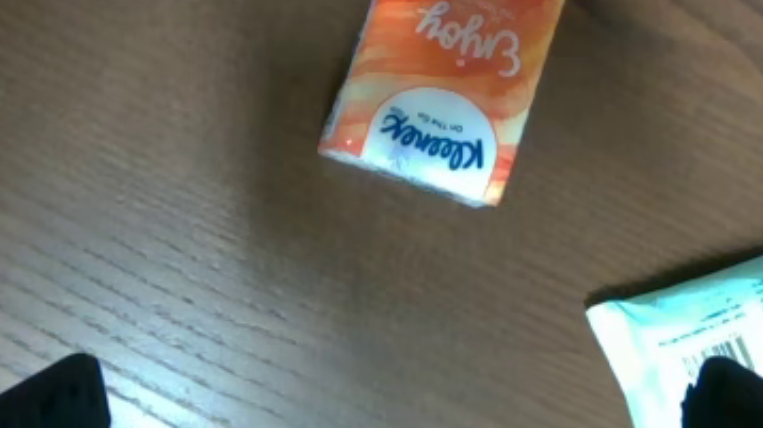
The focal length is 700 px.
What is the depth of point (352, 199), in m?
0.215
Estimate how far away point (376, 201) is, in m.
0.216
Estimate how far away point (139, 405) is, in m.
0.203
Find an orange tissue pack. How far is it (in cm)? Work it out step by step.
Pixel: (435, 96)
Edges: (365, 28), (535, 84)
Size in the image = √((535 - 365)² + (84 - 28)²) = 179 px
Physical size ≈ 5.0 cm
Distance = focal length × physical size / size in the image = 700 × 5.0 / 179 = 19.6 cm
